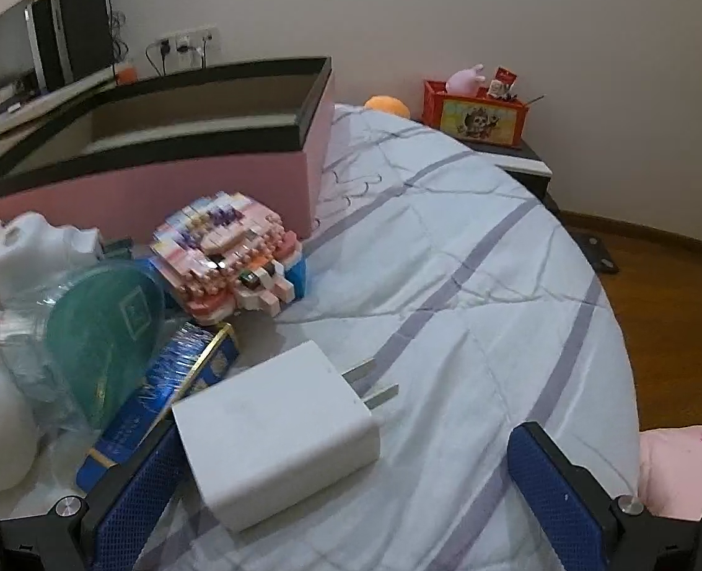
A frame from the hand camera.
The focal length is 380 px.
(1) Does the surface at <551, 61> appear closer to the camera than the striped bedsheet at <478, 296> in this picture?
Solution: no
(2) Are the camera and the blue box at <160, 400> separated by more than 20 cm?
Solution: no
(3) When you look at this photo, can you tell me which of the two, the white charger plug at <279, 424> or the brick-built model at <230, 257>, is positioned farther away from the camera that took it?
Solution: The brick-built model sits farther back.
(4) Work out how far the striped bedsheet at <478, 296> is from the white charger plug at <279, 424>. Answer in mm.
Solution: 100 mm
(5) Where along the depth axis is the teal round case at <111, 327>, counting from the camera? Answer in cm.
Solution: I'd say 10.9 cm.
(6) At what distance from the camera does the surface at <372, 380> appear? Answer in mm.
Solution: The surface at <372, 380> sits about 124 mm away.
